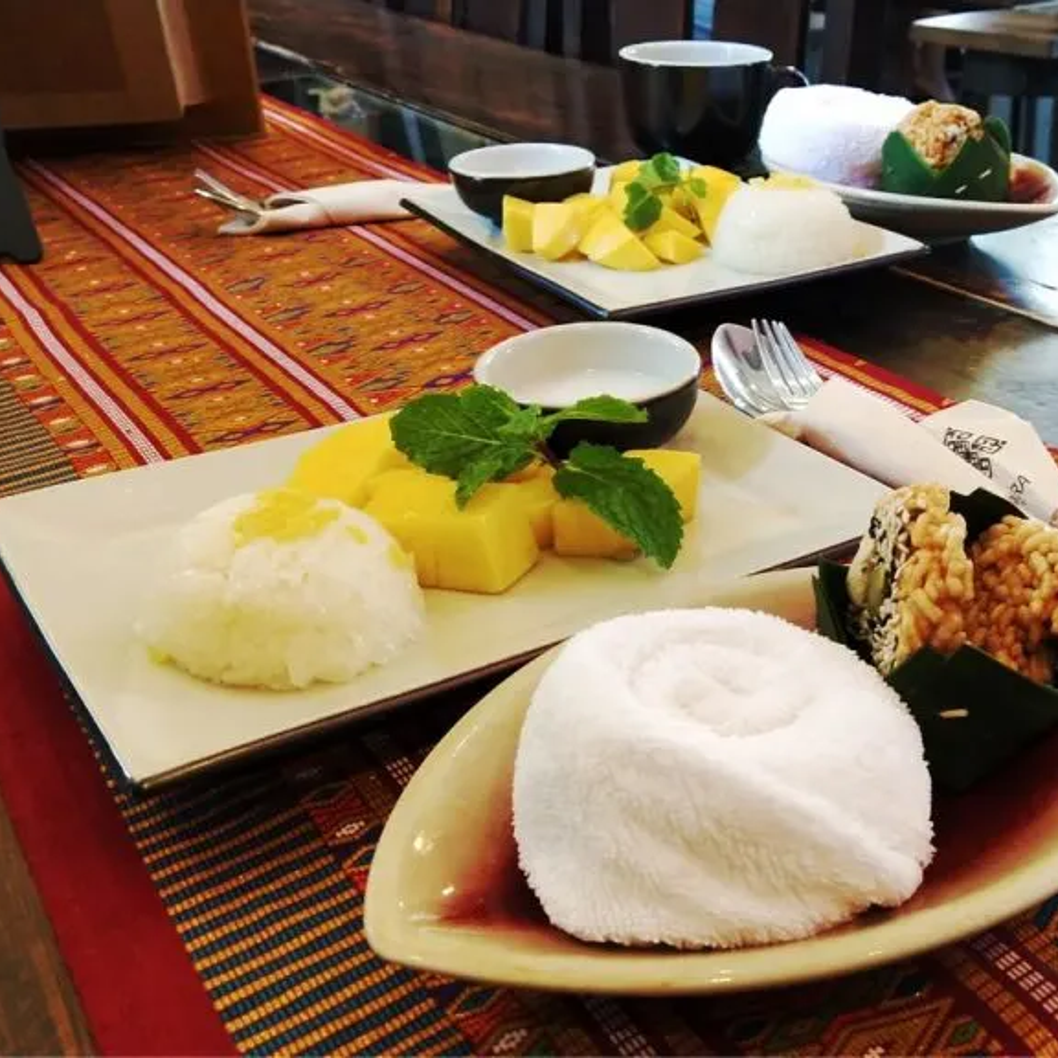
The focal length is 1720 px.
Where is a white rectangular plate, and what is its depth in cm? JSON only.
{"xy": [460, 634], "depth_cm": 50.7}
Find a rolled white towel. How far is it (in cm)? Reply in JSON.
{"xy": [717, 783], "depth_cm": 38.6}
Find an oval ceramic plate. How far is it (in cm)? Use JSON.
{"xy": [957, 897], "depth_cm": 39.6}
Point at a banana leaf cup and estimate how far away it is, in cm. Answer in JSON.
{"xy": [978, 682], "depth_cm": 42.8}
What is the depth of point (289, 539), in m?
0.49
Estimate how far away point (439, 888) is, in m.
0.39
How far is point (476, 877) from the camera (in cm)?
40.1
